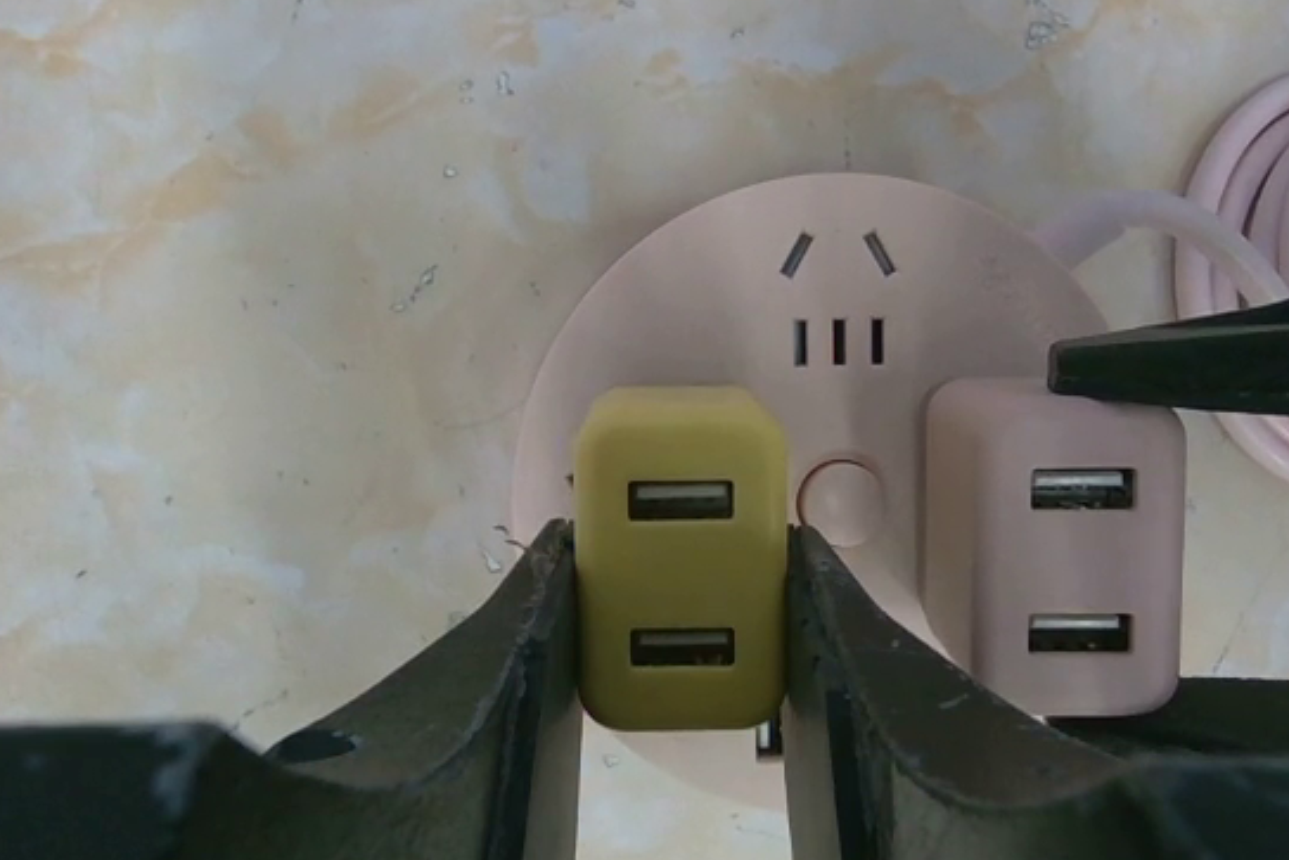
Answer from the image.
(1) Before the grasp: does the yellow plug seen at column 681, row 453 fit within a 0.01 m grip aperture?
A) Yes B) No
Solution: B)
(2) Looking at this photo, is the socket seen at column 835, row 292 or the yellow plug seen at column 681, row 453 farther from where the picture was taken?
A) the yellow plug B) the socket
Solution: B)
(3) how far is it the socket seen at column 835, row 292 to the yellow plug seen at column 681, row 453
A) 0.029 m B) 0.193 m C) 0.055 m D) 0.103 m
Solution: C)
